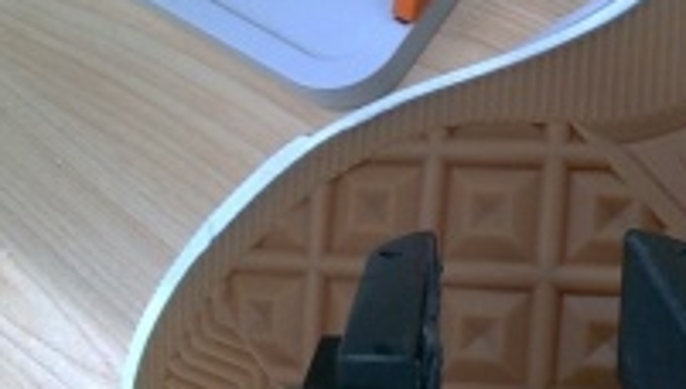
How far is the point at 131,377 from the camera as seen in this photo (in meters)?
0.177

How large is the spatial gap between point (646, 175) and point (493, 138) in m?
0.031

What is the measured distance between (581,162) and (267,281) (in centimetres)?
7.0

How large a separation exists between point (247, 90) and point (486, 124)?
11.0 cm

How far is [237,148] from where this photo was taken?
0.762 ft

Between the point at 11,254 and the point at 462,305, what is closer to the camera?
the point at 462,305

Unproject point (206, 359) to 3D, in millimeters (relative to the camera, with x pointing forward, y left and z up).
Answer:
(168, 29, -36)

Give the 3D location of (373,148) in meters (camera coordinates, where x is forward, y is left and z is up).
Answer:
(0.153, -0.007, 0.009)

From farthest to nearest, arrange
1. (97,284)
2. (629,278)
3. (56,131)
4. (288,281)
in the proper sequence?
(56,131) > (97,284) > (288,281) > (629,278)

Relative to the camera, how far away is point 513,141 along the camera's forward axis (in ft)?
0.472

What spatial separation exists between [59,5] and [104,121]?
0.049m

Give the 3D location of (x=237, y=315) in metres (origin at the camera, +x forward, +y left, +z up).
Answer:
(0.164, 0.022, -0.026)

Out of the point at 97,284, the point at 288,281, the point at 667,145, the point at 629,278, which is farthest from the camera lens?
the point at 97,284

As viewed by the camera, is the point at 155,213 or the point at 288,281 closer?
the point at 288,281

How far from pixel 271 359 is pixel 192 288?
2.4 centimetres

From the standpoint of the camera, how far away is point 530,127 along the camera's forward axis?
143 millimetres

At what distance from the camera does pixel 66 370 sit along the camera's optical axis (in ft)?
0.736

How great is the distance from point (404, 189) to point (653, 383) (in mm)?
75

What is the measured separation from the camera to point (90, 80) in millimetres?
256

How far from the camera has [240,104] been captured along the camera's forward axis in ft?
0.778

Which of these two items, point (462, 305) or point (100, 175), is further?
point (100, 175)

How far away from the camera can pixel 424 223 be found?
14.8 cm

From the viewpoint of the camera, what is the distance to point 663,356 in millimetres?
80
